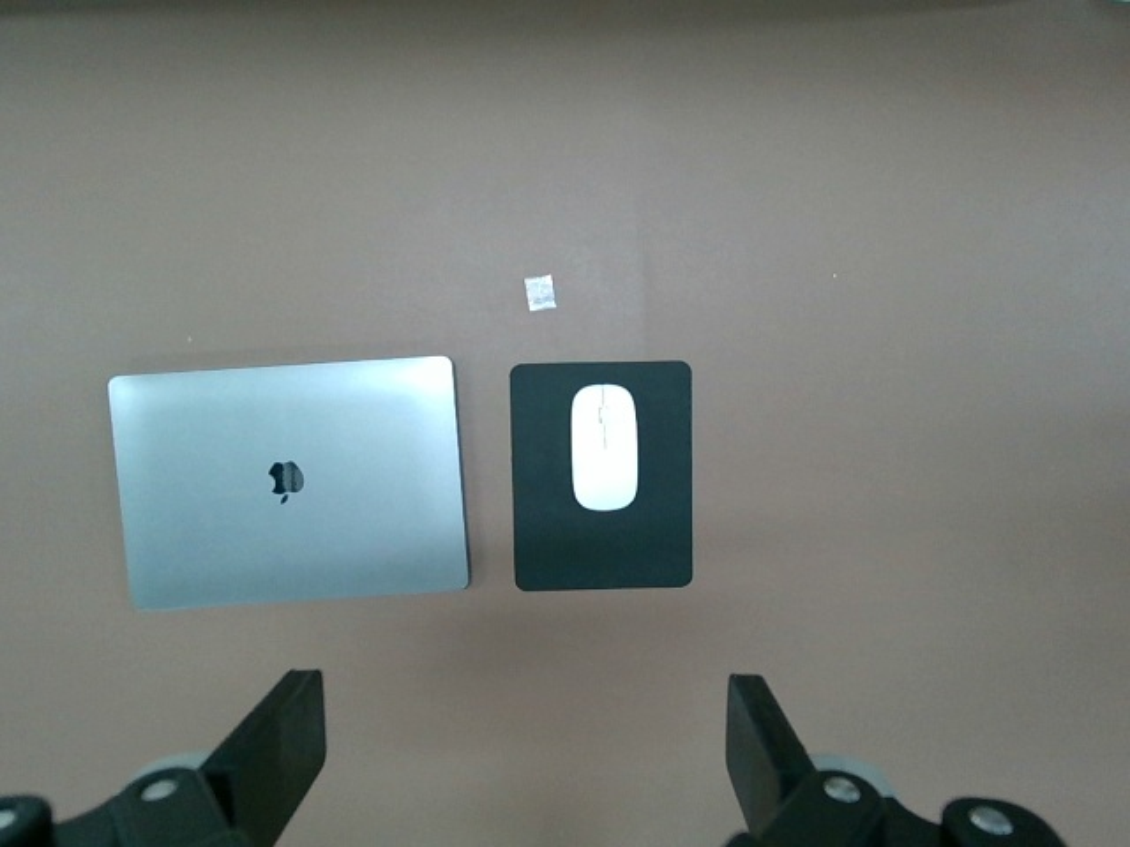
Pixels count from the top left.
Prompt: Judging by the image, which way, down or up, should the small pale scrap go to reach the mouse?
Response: down

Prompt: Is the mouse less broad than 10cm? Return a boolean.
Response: true

